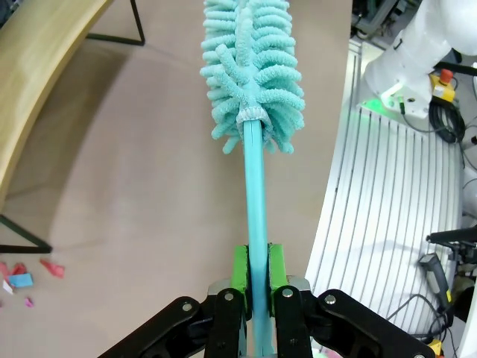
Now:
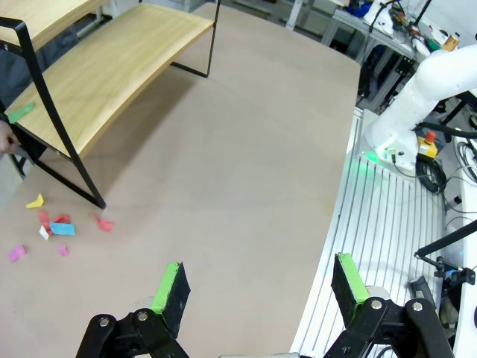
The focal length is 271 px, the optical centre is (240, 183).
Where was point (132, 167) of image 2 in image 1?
[68, 195]
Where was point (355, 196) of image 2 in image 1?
[356, 161]
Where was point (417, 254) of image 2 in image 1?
[429, 239]
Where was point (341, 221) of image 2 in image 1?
[339, 194]
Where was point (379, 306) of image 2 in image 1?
on the gripper
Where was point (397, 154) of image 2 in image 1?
[406, 101]
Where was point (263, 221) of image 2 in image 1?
[229, 241]
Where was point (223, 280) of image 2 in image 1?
hidden
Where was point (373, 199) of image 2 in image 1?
[379, 162]
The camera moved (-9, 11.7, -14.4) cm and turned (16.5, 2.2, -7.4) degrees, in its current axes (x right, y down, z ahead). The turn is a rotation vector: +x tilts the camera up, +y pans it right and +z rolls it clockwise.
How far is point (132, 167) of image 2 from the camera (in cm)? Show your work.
In image 1: (68, 195)
Lens distortion: too large to triangulate
Depth ≈ 49.1 cm
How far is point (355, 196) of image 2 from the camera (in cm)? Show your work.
In image 1: (356, 161)
Lens distortion: too large to triangulate
Depth ≈ 73.8 cm
